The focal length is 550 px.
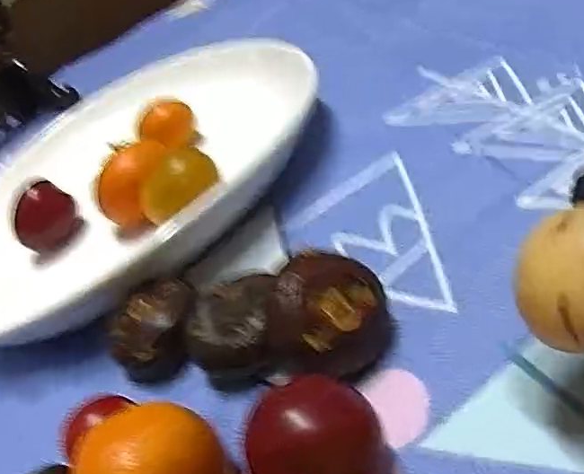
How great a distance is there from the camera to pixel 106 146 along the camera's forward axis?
384mm

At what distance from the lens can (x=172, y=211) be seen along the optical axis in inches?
9.27

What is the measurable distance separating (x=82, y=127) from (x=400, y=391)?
1.105 feet

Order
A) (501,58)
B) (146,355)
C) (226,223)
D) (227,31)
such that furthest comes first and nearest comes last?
(227,31)
(501,58)
(226,223)
(146,355)

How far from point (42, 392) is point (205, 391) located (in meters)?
0.092

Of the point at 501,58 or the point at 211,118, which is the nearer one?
the point at 501,58

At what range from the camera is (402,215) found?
0.221 metres

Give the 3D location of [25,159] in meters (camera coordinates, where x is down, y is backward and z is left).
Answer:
(-0.068, -0.382, 0.200)

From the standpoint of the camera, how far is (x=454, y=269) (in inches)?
7.44

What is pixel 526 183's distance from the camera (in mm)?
210

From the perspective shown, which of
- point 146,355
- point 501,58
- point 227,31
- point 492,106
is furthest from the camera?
point 227,31

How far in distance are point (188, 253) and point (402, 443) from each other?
120 mm

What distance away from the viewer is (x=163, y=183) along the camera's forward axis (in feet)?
0.774

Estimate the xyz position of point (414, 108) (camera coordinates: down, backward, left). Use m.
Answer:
(-0.070, -0.285, -0.062)

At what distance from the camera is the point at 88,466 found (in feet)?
0.427

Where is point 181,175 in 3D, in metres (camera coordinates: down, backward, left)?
(-0.028, -0.236, 0.047)

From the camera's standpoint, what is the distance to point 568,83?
26.2cm

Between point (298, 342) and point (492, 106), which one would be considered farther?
point (492, 106)

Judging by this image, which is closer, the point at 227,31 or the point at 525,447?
the point at 525,447

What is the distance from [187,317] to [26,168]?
262 millimetres

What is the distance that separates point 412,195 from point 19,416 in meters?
0.199

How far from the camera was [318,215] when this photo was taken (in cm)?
24.1

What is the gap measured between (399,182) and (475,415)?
12.1 cm
